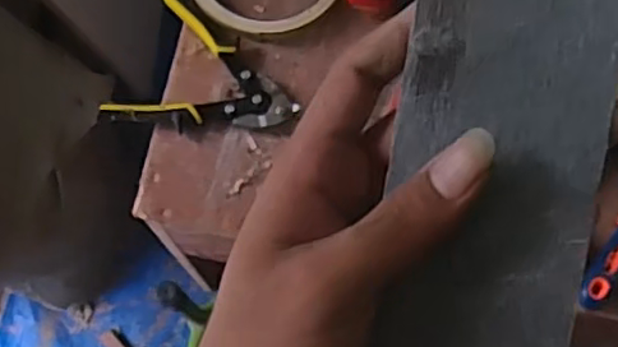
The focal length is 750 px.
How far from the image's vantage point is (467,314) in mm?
258

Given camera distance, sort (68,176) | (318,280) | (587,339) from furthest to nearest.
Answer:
1. (587,339)
2. (68,176)
3. (318,280)

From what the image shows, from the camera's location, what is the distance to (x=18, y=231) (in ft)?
3.610

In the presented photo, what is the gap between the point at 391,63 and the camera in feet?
0.847

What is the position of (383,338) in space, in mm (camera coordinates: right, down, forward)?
(26, 57, 262)

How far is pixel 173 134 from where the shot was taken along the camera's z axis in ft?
2.500

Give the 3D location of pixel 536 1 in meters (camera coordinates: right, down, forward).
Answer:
(0.074, -0.056, 0.242)

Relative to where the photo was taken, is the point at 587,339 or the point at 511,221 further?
the point at 587,339

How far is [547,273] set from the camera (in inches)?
9.84

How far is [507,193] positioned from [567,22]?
58mm

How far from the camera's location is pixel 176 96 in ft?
2.628

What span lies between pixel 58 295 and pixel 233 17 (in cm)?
74.9

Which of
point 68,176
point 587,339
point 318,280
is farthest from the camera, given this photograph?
point 587,339

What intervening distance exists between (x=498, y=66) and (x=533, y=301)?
78 mm

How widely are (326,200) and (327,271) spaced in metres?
0.026

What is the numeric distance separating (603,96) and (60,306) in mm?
1248

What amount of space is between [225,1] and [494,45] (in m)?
0.599

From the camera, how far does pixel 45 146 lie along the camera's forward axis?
1.063 meters

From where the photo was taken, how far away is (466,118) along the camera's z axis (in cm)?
24.9

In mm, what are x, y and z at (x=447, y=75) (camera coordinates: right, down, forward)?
(46, -33, 248)

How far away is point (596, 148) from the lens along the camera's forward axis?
242 mm

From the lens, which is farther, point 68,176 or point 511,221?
point 68,176
